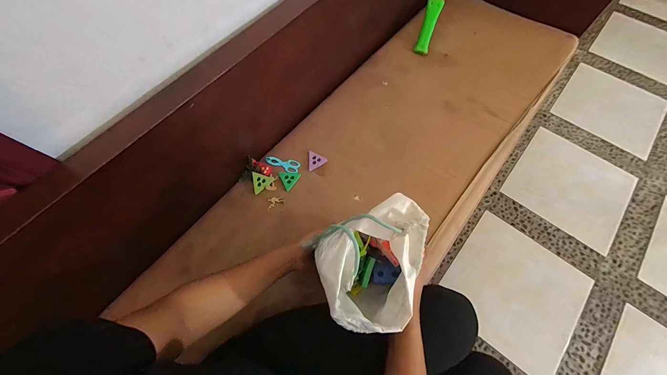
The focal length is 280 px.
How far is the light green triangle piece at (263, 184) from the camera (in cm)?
70.1
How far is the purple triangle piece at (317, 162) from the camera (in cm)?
72.9
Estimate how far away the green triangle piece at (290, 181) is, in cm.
71.3
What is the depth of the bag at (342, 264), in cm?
42.6
